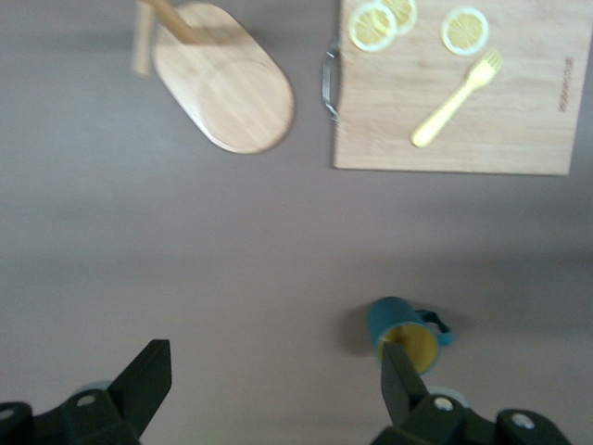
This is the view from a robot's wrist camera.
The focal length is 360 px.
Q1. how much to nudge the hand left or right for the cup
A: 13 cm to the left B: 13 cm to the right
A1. B

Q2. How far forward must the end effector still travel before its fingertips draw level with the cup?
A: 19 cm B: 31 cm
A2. B

